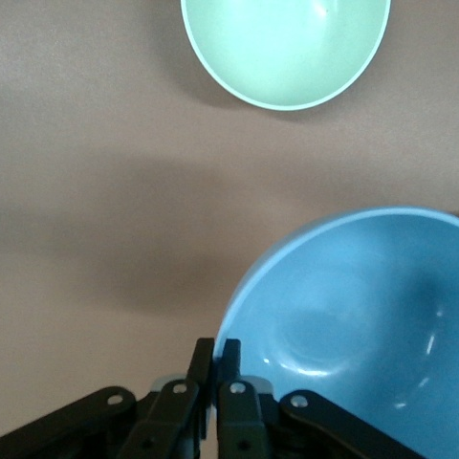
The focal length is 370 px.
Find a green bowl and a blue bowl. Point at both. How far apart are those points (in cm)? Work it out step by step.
Green bowl: pixel (283, 54), depth ≈ 28.4 cm
Blue bowl: pixel (392, 311), depth ≈ 18.7 cm
Gap across the image ≈ 18.2 cm
Depth gap = 28.4 − 18.7 = 9.7 cm
Distance = √(gap across the image² + depth gap²) = √(18.2² + 9.7²) = 20.6 cm
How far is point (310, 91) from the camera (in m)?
0.266
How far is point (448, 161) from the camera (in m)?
0.330
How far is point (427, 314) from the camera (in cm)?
18.0
